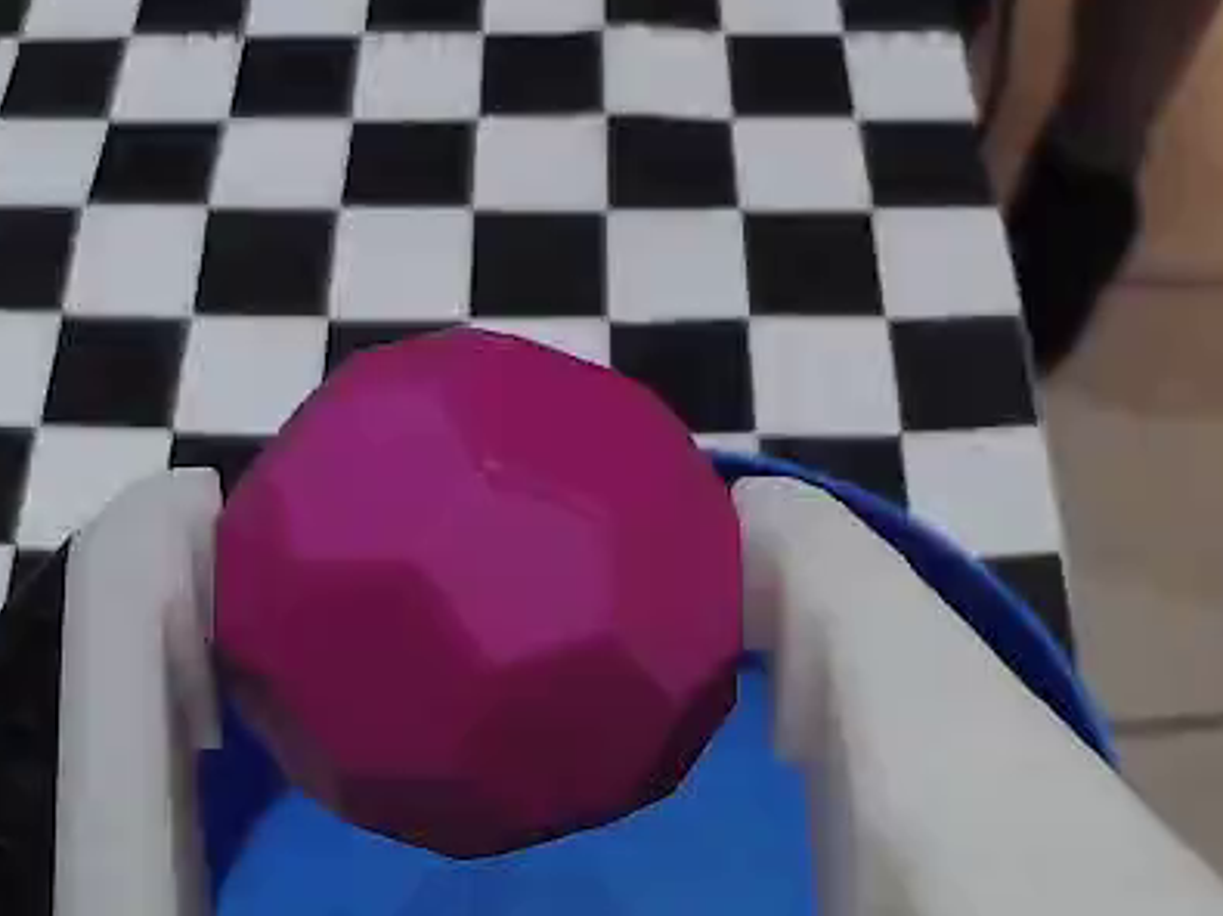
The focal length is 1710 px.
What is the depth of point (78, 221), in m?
0.25
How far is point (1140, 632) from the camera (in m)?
0.93
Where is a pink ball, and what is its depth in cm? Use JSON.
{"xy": [484, 546], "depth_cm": 10.8}
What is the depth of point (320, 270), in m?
0.25
